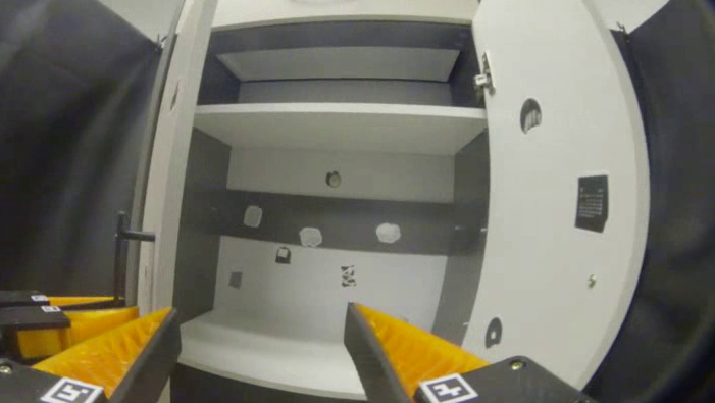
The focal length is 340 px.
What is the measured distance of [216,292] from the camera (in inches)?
26.36

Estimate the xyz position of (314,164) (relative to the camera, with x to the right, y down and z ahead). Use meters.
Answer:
(-0.088, -0.086, 0.672)

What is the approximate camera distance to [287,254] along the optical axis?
66.5 cm

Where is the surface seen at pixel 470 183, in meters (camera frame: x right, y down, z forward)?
(0.194, -0.030, 0.532)

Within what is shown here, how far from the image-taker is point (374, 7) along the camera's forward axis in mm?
375

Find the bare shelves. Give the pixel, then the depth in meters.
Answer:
(335,126), 0.493 meters

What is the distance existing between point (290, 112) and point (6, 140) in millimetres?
716

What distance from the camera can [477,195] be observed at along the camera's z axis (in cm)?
49.3

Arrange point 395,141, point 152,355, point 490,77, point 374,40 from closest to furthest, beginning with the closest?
point 152,355 → point 490,77 → point 374,40 → point 395,141

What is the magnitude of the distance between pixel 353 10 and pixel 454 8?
0.146 m

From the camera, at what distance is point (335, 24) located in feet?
1.333

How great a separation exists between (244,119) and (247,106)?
0.047 m

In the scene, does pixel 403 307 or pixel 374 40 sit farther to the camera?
pixel 403 307

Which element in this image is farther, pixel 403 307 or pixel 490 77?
pixel 403 307

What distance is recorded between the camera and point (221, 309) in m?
0.668

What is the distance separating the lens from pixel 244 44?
46.1 centimetres

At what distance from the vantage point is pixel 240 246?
0.673 meters

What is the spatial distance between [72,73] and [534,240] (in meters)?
1.077
